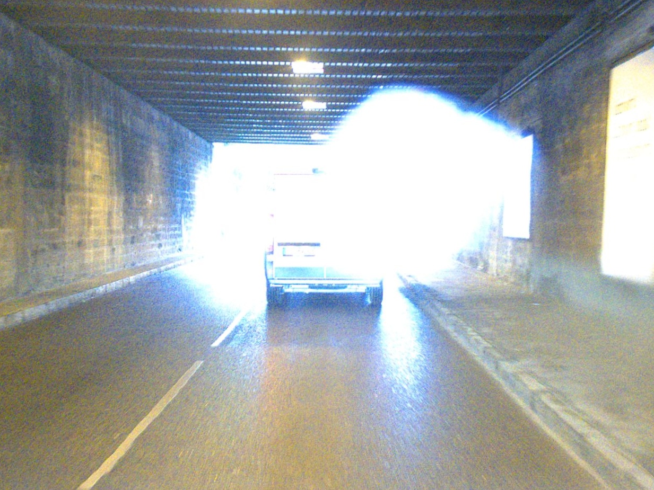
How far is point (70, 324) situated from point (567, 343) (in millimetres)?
6639

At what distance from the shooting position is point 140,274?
19.4m

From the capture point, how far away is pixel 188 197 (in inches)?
1162

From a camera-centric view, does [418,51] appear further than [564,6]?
Yes

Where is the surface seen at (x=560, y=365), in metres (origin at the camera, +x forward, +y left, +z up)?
(7.70, -2.11, -1.04)

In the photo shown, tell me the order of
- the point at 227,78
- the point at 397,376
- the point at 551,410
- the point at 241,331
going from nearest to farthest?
1. the point at 551,410
2. the point at 397,376
3. the point at 241,331
4. the point at 227,78

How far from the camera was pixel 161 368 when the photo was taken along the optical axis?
8.56m

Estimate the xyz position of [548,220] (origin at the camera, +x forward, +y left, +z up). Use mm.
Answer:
(14336, -3746, 391)

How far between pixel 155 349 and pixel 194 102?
16.5 m

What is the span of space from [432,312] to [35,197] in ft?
22.6

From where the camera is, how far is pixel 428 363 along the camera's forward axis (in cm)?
882

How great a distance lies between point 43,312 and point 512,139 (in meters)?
9.33

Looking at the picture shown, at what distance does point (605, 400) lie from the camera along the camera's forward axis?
6399 millimetres

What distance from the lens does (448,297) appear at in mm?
13975

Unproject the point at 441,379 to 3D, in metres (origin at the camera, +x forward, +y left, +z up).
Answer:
(7.98, -1.07, -1.20)

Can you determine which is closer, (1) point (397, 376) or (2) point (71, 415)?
(2) point (71, 415)

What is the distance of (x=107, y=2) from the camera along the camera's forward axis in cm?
1324

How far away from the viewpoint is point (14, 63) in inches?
546

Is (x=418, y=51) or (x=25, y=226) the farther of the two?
(x=418, y=51)

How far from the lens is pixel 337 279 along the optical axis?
1361 cm

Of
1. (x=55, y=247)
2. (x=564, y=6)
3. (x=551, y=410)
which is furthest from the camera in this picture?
(x=55, y=247)

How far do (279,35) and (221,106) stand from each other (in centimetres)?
928

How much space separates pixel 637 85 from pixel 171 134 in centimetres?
1891
